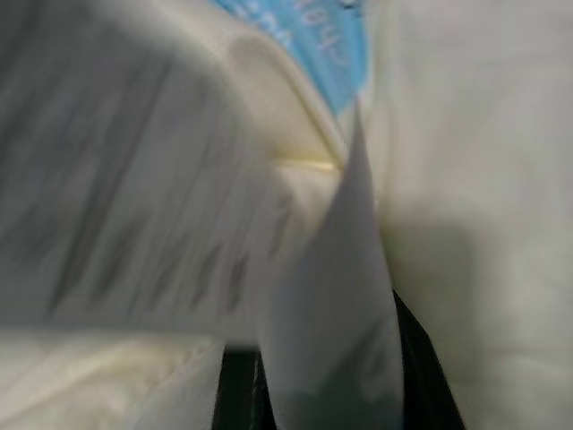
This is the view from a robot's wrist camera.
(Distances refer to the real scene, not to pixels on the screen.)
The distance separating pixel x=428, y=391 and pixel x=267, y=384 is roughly 2.8 cm.
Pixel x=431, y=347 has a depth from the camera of 6.9 cm.
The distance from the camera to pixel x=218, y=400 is 6.1 cm.
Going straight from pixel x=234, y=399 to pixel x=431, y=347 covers 3.8 cm.
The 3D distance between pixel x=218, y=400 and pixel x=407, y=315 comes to 4.0 cm.
